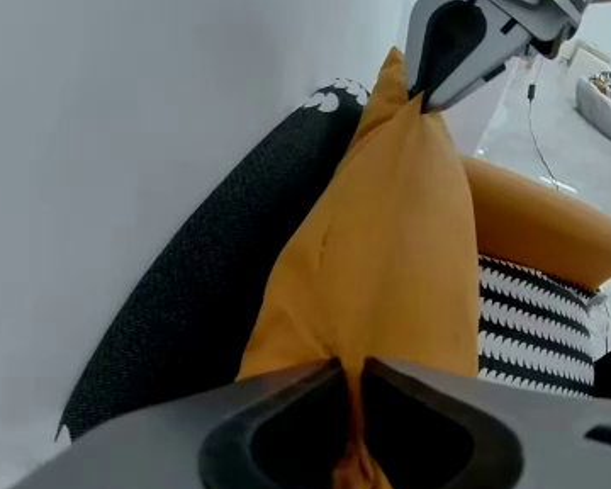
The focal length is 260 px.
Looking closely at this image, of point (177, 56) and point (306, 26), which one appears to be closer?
point (177, 56)

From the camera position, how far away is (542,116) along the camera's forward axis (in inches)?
60.70

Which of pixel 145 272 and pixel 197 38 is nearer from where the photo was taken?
pixel 197 38

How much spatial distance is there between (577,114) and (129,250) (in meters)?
3.63

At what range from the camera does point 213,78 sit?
177 millimetres

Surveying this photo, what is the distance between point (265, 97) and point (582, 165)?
2.40 m

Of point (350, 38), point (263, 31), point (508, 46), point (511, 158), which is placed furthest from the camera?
point (511, 158)

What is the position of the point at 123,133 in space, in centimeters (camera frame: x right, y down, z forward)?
(-11.3, -6.5, 13.6)

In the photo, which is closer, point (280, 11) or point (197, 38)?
point (197, 38)

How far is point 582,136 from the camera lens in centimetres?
140.7

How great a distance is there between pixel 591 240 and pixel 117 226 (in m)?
0.62

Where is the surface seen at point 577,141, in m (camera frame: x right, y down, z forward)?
(2.355, -0.913, 1.366)

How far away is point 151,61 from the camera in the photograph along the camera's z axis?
12.9 centimetres

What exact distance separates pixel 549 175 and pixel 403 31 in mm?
1448

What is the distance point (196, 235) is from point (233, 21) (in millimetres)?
172

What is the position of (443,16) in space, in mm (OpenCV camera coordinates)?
(104, -188, 143)

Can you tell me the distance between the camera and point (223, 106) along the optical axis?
200 mm

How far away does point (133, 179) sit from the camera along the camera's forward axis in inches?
6.12

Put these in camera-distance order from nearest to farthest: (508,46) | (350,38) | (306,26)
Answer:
(508,46) < (306,26) < (350,38)

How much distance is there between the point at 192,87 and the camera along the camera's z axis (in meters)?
0.17

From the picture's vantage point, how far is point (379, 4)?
393 mm

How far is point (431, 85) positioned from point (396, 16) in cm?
62.2

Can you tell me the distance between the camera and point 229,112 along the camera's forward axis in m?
0.21
